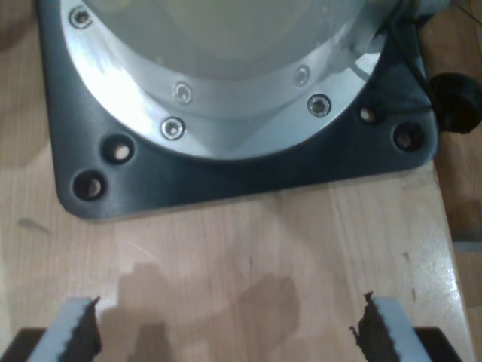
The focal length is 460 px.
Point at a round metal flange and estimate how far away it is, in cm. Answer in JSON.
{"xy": [230, 122], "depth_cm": 16.5}
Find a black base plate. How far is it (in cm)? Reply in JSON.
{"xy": [352, 148], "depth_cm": 17.6}
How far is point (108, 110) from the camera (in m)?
0.166
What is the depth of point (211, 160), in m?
0.166
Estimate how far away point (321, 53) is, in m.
0.149
